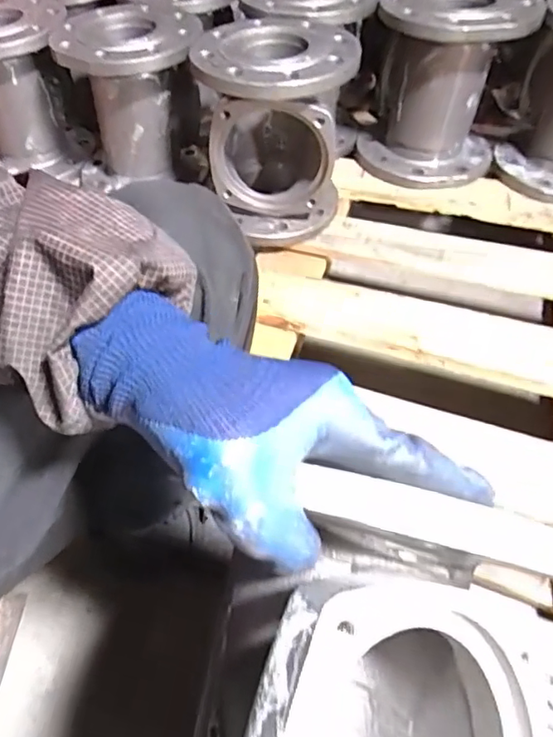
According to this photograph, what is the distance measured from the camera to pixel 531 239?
792mm

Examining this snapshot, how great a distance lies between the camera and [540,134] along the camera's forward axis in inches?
31.95

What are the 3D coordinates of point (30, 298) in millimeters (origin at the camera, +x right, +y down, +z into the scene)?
(-108, -31, 220)

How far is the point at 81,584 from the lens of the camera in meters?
0.614

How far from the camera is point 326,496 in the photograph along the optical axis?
21.4 centimetres

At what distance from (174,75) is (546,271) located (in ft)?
1.852

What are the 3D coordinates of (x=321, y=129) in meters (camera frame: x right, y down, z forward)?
(0.046, -0.281, 0.624)

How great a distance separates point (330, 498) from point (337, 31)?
2.025 feet

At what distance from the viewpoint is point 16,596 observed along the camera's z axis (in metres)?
0.589

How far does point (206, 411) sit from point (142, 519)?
34.2cm

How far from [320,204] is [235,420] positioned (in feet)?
1.946

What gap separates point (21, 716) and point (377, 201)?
0.769 meters

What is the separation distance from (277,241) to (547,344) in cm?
33.2

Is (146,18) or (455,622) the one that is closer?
(455,622)

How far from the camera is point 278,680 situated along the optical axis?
195 mm

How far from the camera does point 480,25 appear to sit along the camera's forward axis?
63.9cm

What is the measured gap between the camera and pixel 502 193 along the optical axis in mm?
786

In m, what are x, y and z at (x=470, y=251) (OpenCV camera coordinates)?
(0.234, -0.155, 0.725)

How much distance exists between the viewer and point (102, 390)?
22.6 centimetres
